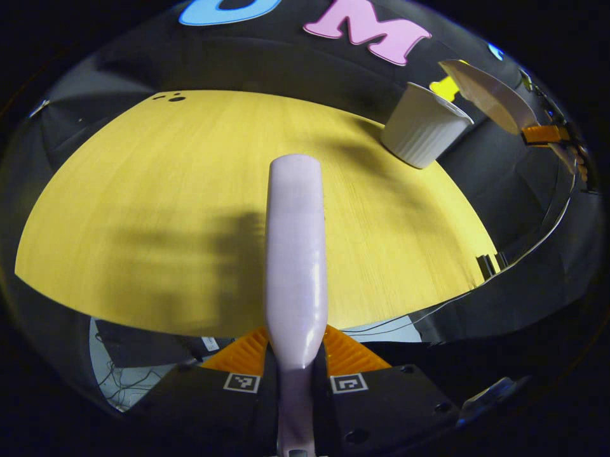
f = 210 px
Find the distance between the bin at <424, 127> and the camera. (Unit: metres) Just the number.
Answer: 0.380
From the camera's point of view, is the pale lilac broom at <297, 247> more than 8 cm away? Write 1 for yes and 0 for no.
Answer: 1
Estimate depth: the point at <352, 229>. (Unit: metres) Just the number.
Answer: 0.256
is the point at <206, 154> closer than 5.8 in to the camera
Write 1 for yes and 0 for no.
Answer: 0
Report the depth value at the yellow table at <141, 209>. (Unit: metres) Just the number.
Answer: 0.172
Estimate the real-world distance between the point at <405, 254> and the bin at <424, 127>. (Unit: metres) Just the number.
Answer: 0.378
